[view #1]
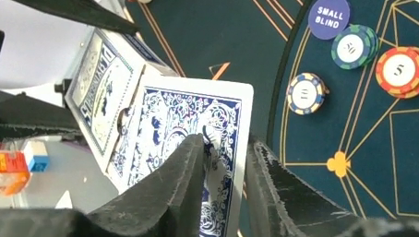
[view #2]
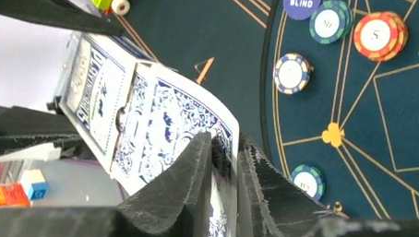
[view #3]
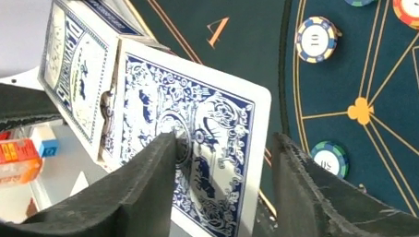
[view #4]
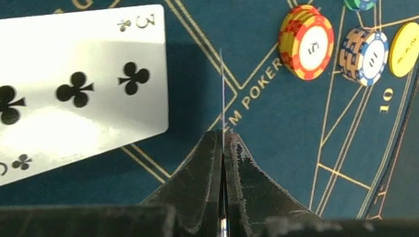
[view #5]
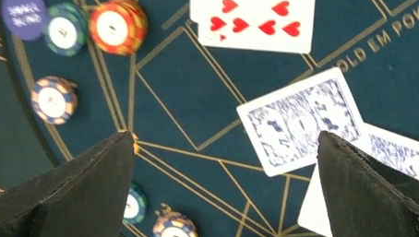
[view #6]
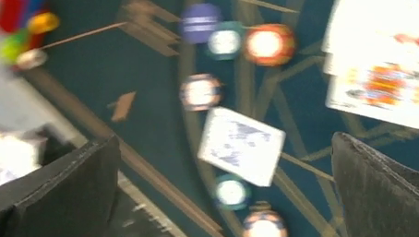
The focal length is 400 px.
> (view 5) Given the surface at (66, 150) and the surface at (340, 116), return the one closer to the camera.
surface at (340, 116)
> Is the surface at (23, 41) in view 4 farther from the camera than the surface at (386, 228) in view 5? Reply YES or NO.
YES
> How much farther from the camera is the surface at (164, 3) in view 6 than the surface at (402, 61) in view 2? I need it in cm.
15.6
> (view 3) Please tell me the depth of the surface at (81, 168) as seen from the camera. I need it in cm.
77.3
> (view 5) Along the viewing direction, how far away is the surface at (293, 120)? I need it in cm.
31.6
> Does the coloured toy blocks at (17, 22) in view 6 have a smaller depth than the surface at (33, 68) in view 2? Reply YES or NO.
YES
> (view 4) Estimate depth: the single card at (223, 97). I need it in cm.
22.3
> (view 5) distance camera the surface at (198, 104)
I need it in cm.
34.0
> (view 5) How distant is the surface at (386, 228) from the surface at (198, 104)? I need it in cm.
26.0
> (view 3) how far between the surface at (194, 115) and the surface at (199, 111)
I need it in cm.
0.3
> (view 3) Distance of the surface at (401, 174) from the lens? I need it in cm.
33.3
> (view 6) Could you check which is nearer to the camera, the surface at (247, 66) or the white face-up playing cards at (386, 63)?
white face-up playing cards at (386, 63)
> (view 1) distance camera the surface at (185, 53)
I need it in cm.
57.8
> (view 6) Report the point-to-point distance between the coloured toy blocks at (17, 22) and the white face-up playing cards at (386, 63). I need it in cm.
53.8
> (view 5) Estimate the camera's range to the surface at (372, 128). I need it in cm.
29.7
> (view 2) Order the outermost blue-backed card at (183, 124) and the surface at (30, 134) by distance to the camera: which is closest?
outermost blue-backed card at (183, 124)
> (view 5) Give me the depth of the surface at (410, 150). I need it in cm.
29.1
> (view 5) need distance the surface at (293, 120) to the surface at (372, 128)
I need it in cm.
6.0
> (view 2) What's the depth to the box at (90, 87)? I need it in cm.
24.3
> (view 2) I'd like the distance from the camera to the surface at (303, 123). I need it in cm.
42.7
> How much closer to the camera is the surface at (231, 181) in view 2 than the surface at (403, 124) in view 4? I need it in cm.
25.8
